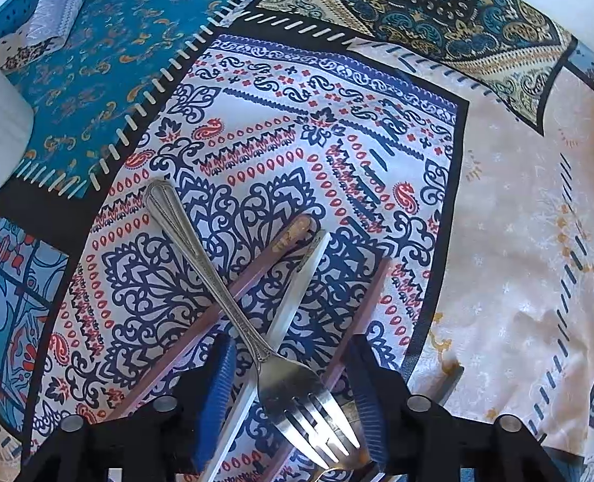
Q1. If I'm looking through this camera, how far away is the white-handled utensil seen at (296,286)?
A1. Approximately 13.6 cm.

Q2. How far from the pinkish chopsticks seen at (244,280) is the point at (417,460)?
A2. It's about 10.2 cm.

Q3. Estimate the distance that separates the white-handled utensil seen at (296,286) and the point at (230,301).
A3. They're about 3.0 cm apart.

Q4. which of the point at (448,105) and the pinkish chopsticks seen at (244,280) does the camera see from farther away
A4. The point at (448,105) sits farther back.

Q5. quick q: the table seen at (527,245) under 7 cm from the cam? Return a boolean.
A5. false

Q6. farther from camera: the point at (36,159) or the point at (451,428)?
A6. That would be the point at (36,159).

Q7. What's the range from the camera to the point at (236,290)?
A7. About 13.6 cm.

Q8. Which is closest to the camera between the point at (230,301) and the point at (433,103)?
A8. Should be the point at (230,301).

